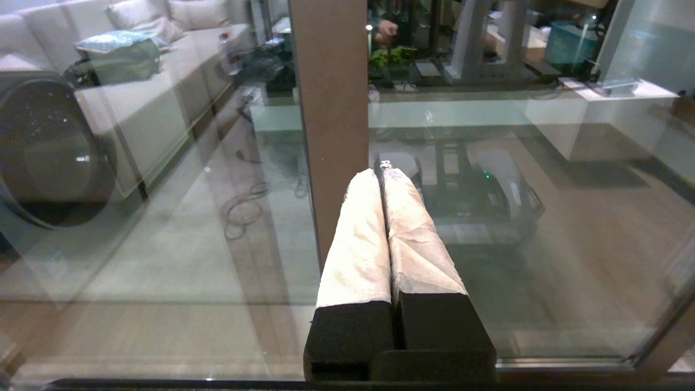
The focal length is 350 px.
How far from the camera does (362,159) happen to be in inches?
15.91

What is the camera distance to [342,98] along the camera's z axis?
35.5 cm

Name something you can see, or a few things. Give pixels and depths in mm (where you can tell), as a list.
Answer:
- brown stile (332, 97): 356 mm
- dark round machine (49, 157)

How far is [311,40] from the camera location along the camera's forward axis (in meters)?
0.321

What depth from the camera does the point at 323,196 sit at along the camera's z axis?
442mm

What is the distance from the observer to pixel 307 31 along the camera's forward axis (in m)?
0.316

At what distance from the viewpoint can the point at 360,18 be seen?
30.5 centimetres

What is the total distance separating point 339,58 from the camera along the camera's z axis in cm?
33.0
